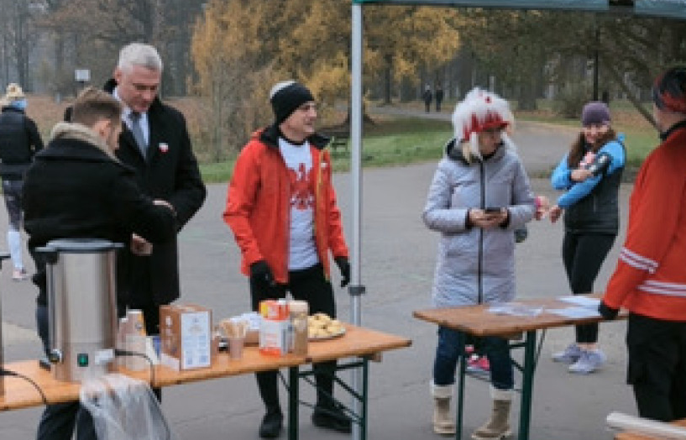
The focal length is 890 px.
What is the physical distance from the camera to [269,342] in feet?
11.1

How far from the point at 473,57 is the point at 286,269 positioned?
3775cm

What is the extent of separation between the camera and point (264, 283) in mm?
4553

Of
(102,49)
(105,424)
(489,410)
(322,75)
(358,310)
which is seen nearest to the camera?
(105,424)

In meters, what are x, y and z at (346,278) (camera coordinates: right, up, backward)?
(0.02, -0.30, -4.58)

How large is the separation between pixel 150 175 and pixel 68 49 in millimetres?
76052

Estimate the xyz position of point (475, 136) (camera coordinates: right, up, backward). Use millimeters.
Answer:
(663, 418, -4484)

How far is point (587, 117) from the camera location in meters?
5.71

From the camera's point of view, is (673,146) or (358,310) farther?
(358,310)

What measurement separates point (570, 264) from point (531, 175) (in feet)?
48.0

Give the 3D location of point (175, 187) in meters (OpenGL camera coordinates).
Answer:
(-0.79, 0.15, -4.18)

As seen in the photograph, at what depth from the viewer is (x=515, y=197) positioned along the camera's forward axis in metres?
4.68

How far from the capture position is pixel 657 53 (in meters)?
18.9

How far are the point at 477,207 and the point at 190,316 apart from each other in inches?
76.4

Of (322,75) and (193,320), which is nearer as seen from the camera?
(193,320)

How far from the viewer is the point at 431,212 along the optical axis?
464 cm

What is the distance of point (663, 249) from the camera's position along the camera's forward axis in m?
3.55

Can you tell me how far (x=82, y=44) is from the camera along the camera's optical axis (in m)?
58.3

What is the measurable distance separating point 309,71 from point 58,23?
23.6 meters

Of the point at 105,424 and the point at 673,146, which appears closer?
the point at 105,424

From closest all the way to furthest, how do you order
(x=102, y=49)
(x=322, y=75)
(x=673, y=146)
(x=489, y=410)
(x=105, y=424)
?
(x=105, y=424) → (x=673, y=146) → (x=489, y=410) → (x=322, y=75) → (x=102, y=49)

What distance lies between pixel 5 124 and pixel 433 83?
54342 mm

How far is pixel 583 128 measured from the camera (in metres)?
5.91
